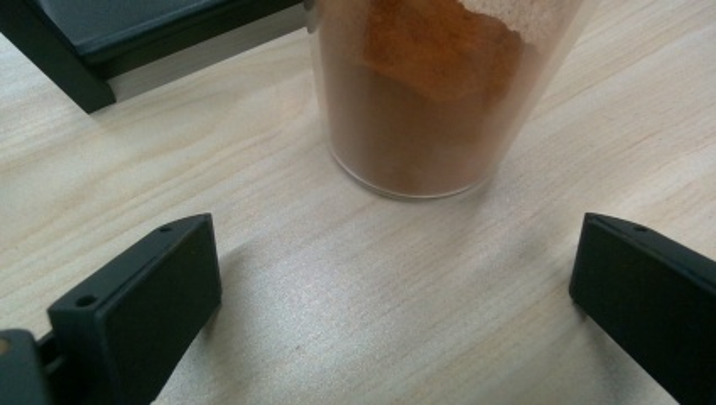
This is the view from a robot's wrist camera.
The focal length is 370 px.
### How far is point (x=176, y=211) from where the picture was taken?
Roughly 14.9 cm.

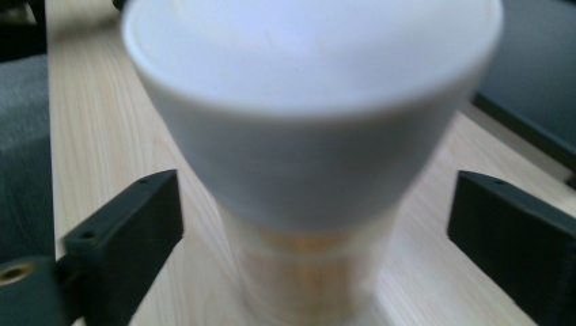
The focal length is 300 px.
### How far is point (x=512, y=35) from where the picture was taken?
Roughly 25.2 cm.

